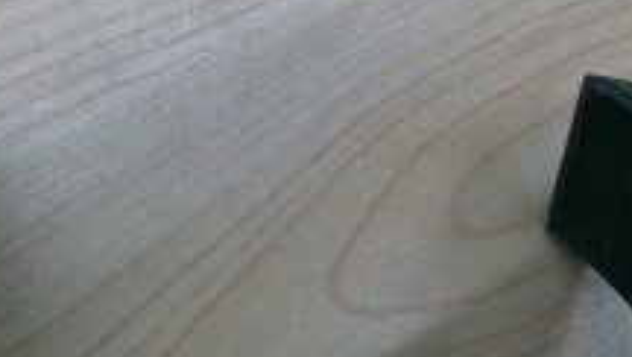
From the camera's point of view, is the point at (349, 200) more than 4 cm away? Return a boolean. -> true
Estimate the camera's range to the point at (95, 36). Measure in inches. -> The point at (95, 36) sits about 4.0 in away.
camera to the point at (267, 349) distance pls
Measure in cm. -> Roughly 9.3 cm.
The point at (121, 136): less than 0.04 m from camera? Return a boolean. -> false
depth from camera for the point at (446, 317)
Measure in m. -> It's roughly 0.099 m from the lens.
